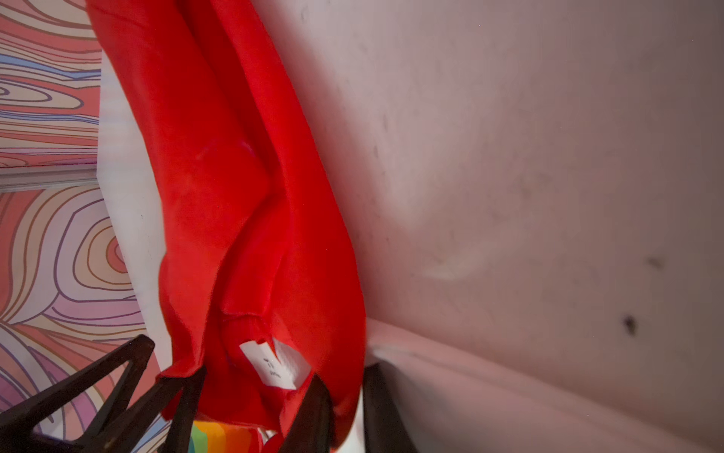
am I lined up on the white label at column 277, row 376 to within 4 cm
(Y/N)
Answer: N
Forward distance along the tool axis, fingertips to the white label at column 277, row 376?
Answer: 1.1 in from the fingertips.
